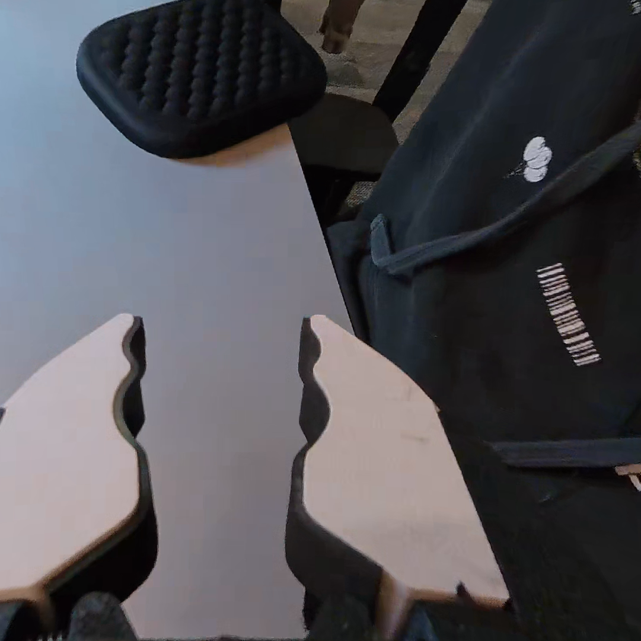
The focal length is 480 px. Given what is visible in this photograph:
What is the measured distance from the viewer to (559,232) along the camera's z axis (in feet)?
0.801

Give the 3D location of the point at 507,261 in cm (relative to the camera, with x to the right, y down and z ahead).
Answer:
(8.7, -2.8, 26.1)

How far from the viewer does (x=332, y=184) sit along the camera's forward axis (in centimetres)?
47.2

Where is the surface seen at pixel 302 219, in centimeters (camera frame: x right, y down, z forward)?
(-1.7, -6.8, 33.6)

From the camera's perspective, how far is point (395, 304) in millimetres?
302

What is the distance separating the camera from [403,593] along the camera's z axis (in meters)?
0.063

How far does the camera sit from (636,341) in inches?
8.65

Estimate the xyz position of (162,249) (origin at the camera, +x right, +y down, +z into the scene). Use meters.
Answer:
(-0.099, -0.043, 0.281)

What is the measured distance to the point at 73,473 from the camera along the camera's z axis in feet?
0.229

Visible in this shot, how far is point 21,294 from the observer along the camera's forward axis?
23.3 centimetres

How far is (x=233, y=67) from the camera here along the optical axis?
352mm

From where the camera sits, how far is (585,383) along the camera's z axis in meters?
0.233
